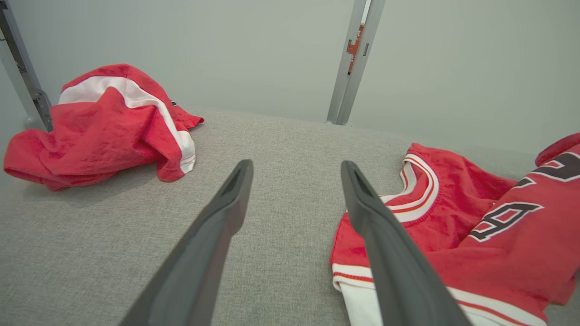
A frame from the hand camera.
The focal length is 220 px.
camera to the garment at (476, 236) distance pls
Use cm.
19.9 cm

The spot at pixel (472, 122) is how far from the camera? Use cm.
76.1 cm

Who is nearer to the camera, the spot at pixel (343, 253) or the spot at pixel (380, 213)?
the spot at pixel (380, 213)

